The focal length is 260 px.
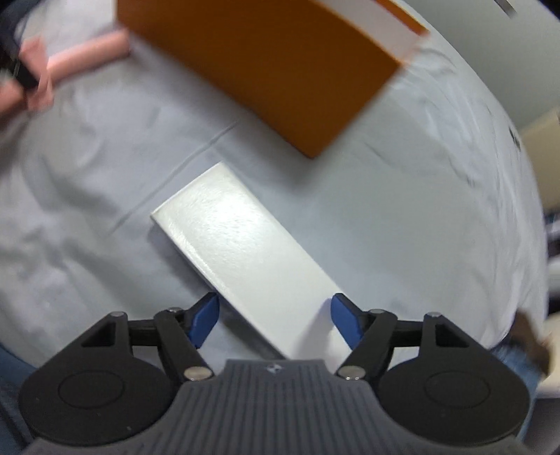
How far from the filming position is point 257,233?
0.158 metres

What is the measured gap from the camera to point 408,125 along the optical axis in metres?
0.321

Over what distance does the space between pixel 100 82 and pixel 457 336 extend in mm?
311

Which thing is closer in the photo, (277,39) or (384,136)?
(277,39)

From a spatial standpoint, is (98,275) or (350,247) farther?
(350,247)

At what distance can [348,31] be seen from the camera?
0.111 m

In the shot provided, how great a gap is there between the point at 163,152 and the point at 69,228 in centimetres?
9.4

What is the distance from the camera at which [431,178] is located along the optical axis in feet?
1.008

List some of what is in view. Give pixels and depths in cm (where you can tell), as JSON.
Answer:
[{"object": "pink gadget", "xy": [88, 57]}, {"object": "orange box", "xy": [265, 70], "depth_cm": 16.3}, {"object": "flat white box", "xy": [245, 259], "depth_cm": 15.2}]

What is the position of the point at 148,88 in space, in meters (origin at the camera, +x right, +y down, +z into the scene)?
(-0.117, -0.138, 0.195)

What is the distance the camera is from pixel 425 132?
1.106 feet

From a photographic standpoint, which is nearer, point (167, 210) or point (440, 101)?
point (167, 210)

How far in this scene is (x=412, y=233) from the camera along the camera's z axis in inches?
10.41

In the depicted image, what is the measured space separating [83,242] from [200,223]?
0.093 meters

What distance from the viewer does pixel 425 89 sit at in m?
0.391

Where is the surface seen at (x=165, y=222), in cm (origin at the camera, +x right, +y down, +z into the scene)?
(-6.3, -0.9, 14.2)

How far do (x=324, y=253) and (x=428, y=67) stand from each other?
1.894 feet

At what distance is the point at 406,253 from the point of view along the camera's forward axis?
0.833 ft
